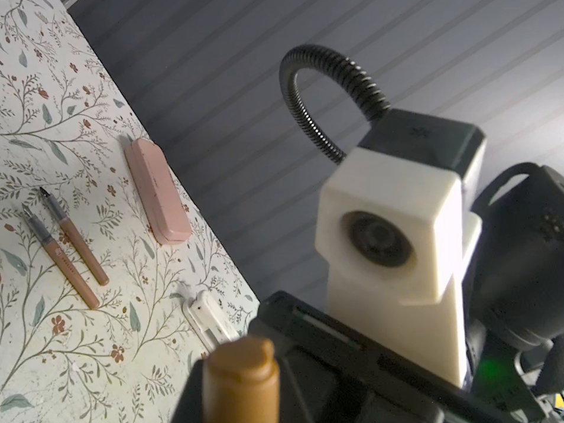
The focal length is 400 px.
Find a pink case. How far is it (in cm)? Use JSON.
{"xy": [148, 163], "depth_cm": 61.4}
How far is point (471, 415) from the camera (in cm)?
12.0
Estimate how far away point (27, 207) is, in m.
0.402
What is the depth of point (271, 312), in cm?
15.1
